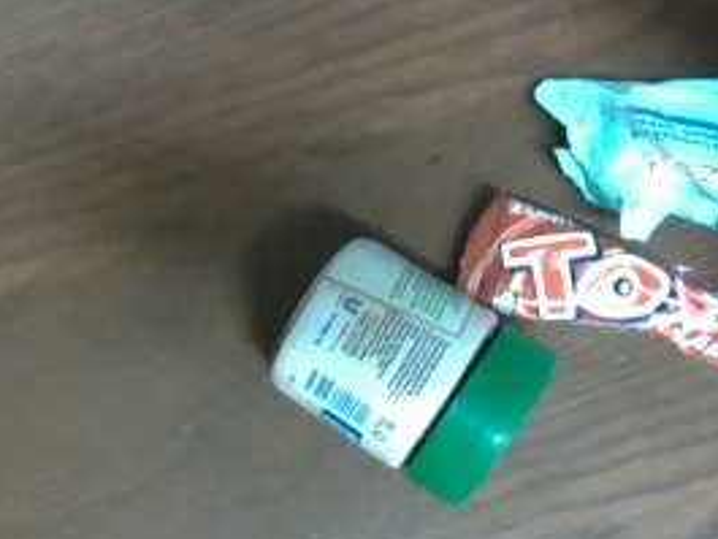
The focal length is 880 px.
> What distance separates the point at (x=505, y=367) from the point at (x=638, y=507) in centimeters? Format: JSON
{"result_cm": 9.2}
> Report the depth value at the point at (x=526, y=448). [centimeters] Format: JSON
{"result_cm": 35.8}
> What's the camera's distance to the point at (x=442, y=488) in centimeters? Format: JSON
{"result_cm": 31.3}
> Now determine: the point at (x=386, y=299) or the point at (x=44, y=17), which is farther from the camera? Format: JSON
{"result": "point at (x=44, y=17)"}
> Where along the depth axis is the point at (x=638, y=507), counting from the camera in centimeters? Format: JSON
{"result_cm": 35.3}
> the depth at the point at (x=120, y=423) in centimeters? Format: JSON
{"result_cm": 35.6}
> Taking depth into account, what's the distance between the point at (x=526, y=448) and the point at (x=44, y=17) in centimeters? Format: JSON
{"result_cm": 29.3}
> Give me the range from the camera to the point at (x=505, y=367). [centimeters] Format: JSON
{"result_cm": 30.7}
